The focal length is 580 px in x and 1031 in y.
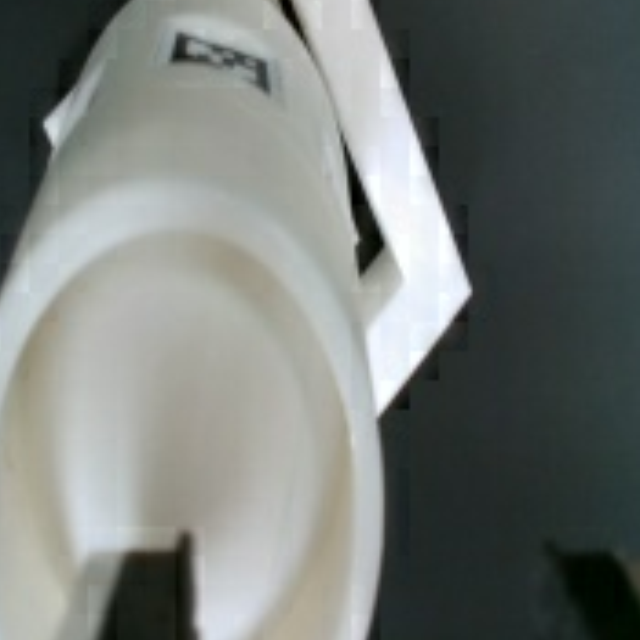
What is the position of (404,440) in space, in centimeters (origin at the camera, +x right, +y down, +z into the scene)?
(3.8, 3.1, 26.3)

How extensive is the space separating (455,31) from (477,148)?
30mm

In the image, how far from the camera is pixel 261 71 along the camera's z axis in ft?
0.39

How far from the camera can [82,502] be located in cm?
9.3

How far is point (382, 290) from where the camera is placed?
223mm

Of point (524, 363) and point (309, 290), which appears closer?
point (309, 290)

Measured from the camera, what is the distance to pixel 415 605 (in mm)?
280

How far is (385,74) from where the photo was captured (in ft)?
0.66

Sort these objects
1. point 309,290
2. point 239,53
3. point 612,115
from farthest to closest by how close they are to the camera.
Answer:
point 612,115
point 239,53
point 309,290

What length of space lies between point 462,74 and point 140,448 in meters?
0.18

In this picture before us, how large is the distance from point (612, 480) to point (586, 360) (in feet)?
0.14

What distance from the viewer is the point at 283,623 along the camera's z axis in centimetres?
10.2

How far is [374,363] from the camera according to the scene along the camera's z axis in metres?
0.22

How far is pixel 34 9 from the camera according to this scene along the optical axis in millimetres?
210

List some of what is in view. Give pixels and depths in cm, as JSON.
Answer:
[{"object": "shade", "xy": [188, 323], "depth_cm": 9.0}]

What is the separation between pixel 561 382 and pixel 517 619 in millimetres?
72

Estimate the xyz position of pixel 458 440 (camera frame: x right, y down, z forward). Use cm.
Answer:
(6.4, 3.1, 26.7)

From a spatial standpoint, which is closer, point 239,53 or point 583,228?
point 239,53
